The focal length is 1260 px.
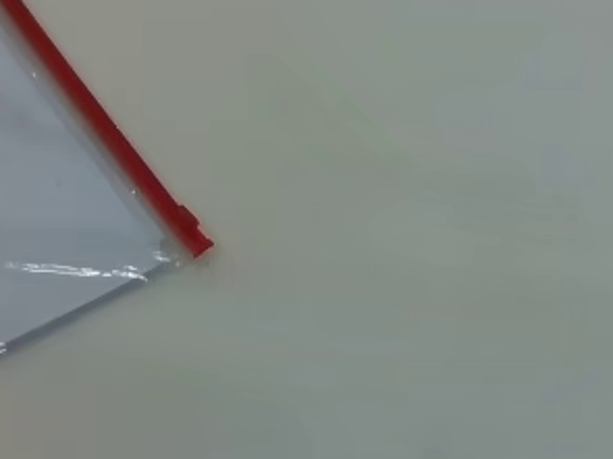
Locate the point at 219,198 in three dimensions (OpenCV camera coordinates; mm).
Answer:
(-39, -14, 570)

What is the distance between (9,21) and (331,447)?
265 millimetres

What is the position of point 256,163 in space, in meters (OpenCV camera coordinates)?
(-0.023, -0.030, 0.582)

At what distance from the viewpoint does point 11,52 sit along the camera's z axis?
61.0cm

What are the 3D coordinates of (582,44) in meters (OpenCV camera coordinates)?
(0.138, -0.093, 0.632)

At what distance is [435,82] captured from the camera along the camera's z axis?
2.015ft

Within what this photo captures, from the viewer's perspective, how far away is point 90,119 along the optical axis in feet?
1.934

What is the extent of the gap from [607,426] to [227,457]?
0.157m

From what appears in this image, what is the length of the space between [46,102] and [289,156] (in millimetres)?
114

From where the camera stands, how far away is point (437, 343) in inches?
20.97

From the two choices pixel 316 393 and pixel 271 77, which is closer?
pixel 316 393

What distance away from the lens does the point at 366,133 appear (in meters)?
0.594

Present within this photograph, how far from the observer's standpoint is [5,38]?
0.615 m

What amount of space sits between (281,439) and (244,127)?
0.159 meters

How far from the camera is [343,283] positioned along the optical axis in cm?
54.7

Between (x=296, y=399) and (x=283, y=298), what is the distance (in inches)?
1.92

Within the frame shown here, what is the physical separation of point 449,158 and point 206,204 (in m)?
0.115

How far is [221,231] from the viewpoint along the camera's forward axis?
560mm

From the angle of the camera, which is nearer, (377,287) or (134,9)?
(377,287)

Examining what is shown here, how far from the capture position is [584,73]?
2.038ft
